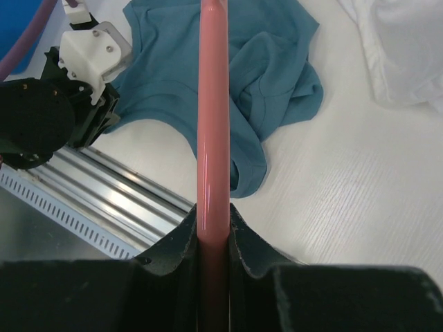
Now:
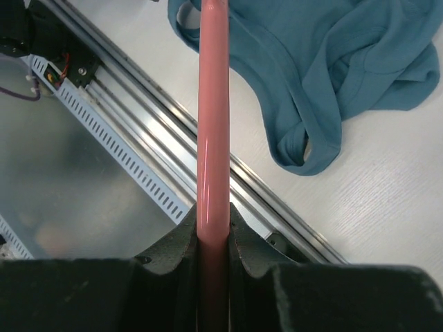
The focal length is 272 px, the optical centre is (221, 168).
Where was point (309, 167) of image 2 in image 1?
[243, 189]
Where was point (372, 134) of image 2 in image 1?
[289, 146]
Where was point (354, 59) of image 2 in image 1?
[252, 89]
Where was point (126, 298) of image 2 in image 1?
on the gripper
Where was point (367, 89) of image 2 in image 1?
[271, 110]
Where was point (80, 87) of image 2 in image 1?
[19, 169]
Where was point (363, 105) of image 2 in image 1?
[273, 124]
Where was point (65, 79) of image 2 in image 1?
[2, 164]
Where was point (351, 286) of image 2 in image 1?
on the gripper
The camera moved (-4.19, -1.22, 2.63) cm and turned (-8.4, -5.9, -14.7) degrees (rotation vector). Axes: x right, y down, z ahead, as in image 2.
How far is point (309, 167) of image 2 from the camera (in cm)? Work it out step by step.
In image 1: (243, 189)
Lens distortion: small
Without the rotation = (243, 189) rotated by (8.4, 5.9, 14.7) degrees = (270, 158)
Disparity in x = 270 - 309 = -39 px
Pixels from centre = 270 - 221 = 49 px
Depth = (focal length * move right - pixels from centre * move ahead) / disparity = (272 * (-4.19) - 49 * 2.63) / (-39) = (-1139.68 - 128.87) / (-39) = -1268.55 / (-39) = 32.5 cm
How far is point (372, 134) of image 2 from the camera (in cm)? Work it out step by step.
In image 1: (289, 146)
Lens distortion: small
Without the rotation = (289, 146) rotated by (8.4, 5.9, 14.7) degrees = (330, 127)
Disparity in x = 330 - 372 = -42 px
Pixels from centre = 330 - 221 = 109 px
Depth = (focal length * move right - pixels from centre * move ahead) / disparity = (272 * (-4.19) - 109 * 2.63) / (-42) = (-1139.68 - 286.67) / (-42) = -1426.35 / (-42) = 34.0 cm
